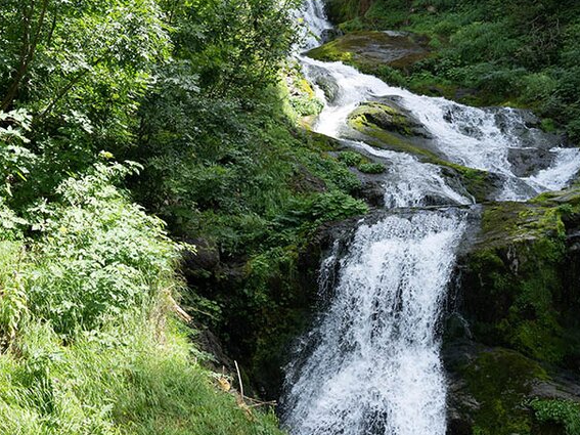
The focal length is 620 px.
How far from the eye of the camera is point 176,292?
312 inches

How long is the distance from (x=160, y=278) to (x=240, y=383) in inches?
77.6

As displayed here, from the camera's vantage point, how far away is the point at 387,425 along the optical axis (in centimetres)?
822

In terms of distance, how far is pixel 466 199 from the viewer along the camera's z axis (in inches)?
496

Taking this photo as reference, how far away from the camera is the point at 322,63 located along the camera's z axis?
20486 millimetres

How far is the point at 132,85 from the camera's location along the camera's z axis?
7731 mm

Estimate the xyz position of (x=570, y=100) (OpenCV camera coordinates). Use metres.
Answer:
(7.05, -2.91, 16.71)

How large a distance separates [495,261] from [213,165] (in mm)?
4286

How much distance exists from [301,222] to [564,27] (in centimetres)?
1345

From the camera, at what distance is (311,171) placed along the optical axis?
12429 millimetres

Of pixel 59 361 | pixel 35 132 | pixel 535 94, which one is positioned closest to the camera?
pixel 59 361

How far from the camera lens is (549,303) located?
8.91 meters

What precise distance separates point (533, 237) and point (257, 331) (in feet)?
13.9

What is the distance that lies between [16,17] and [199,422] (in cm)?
458

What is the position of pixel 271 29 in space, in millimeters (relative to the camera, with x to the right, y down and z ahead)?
(-360, -3314, 11322)

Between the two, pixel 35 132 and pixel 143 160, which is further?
pixel 143 160

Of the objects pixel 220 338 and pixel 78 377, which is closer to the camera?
pixel 78 377

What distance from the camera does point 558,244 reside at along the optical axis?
9.10m

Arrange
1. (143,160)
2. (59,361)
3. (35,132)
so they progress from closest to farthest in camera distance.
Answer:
1. (59,361)
2. (35,132)
3. (143,160)

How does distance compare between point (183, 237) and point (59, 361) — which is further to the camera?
point (183, 237)

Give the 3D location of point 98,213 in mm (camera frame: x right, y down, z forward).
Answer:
(-2093, -41, 6650)

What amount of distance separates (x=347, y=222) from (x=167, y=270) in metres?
3.91

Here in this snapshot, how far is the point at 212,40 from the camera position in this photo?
1100 centimetres
